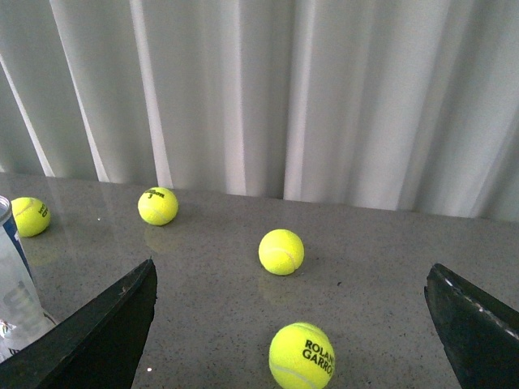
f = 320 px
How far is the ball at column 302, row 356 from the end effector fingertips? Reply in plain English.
The separation between the fingertips and the ball at column 302, row 356 measures 9.4 in.
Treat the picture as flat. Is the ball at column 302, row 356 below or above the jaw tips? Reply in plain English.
The ball at column 302, row 356 appears below the jaw tips in the picture.
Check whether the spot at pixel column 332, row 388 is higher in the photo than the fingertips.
No.
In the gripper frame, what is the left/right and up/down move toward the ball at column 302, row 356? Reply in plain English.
The alignment correction needed for the ball at column 302, row 356 in the gripper frame is 1.2 in to the right and 8.2 in down.
